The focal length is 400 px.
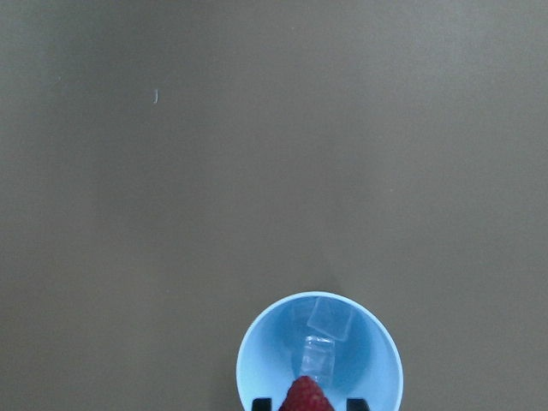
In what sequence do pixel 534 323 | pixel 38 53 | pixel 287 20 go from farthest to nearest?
pixel 38 53 > pixel 287 20 > pixel 534 323

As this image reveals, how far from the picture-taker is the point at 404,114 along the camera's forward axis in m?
0.272

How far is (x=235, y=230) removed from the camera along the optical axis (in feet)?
0.919

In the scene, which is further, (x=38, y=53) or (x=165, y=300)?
(x=38, y=53)

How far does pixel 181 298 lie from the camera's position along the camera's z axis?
0.281 metres

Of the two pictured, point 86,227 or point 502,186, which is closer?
point 502,186

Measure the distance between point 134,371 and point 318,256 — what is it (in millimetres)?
154

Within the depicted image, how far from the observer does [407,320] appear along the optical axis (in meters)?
0.261

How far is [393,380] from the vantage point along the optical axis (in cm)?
18.9

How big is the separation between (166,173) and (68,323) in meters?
0.131

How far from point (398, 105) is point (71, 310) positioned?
0.908ft

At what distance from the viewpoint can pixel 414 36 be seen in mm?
276

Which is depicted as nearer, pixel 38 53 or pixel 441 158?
pixel 441 158

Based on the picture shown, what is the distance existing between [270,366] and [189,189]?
133mm

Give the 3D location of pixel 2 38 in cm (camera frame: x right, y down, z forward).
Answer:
(-21.9, -13.3, 31.6)

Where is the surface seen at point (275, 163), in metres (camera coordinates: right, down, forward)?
(0.000, -0.029, 0.281)

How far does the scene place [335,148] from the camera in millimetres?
276

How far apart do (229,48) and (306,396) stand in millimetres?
238

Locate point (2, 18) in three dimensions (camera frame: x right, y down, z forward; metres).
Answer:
(-0.220, -0.150, 0.317)

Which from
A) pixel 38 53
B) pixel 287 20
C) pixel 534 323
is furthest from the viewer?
pixel 38 53

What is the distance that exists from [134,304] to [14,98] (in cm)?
18.8

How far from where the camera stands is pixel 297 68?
284mm

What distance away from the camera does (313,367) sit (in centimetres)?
25.8
